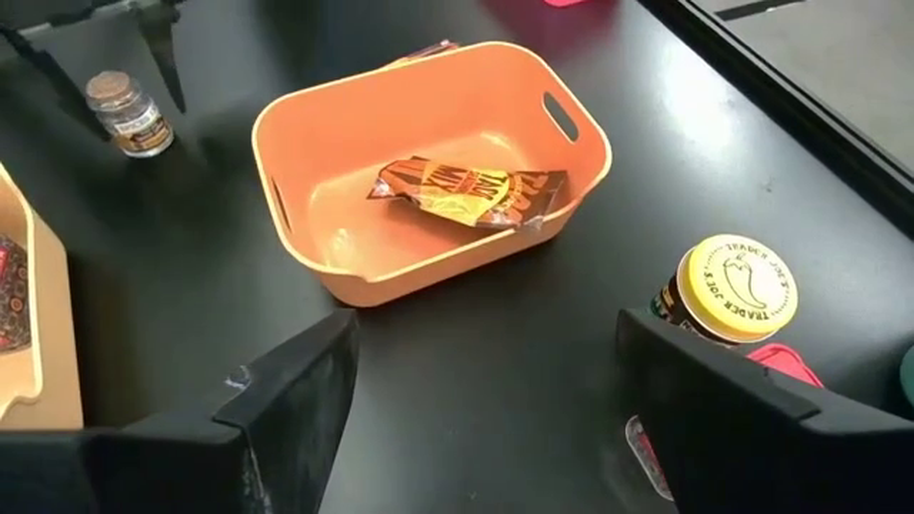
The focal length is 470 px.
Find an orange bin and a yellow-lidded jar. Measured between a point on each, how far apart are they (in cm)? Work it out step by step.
Orange bin: at (386, 117), depth ≈ 34.4 cm
Yellow-lidded jar: at (731, 290), depth ≈ 20.2 cm
Offset in the image plane ≈ 20.9 cm
Depth offset = 34.4 - 20.2 = 14.2 cm
Total distance = √(offset in the image plane² + depth offset²) = √(20.9² + 14.2²) = 25.3 cm
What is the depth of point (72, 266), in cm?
32.5
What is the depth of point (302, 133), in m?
0.321
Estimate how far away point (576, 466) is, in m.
0.263
